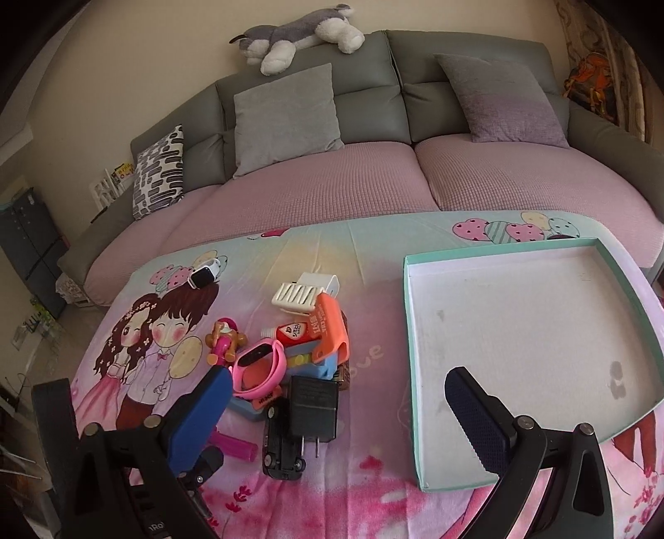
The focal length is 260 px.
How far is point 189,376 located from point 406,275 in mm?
286

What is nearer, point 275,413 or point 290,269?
point 275,413

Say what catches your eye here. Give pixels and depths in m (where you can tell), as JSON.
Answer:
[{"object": "empty teal tray", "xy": [419, 373]}, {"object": "plush dog", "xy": [299, 35]}, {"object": "grey sofa", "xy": [364, 95], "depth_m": 0.728}, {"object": "black charger", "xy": [311, 409], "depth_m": 0.184}, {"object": "floor", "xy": [77, 333]}]

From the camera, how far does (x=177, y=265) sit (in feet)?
1.507

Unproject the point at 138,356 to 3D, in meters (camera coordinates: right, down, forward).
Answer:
(-0.320, 0.103, 0.311)

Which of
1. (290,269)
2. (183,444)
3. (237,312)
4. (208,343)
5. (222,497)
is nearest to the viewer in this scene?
(183,444)

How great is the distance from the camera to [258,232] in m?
0.488

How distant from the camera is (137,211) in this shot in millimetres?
933

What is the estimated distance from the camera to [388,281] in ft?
0.963

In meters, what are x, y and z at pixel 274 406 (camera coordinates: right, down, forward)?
(-0.052, 0.095, 0.194)

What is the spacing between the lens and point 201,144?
36.05 inches

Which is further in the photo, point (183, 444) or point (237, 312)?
point (237, 312)

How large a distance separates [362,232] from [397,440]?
28.5 centimetres

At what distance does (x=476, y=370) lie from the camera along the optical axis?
19.2 cm

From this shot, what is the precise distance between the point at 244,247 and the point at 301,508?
15.84 inches

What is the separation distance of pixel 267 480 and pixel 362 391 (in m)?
0.120

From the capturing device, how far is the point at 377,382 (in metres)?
0.217

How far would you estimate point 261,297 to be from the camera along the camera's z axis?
33.0 cm
